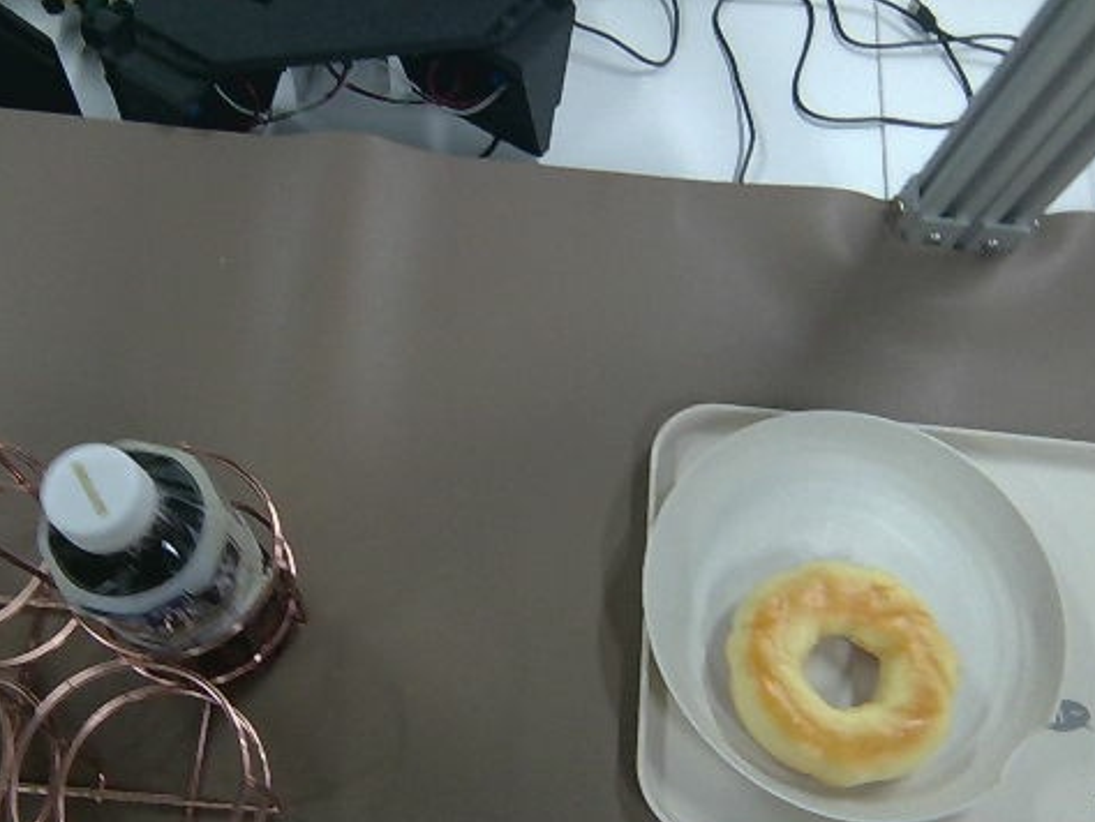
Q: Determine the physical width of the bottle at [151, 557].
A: 6.1 centimetres.
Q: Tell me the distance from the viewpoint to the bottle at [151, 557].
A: 34.1 centimetres.
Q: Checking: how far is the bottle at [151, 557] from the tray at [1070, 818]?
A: 43.4 centimetres.
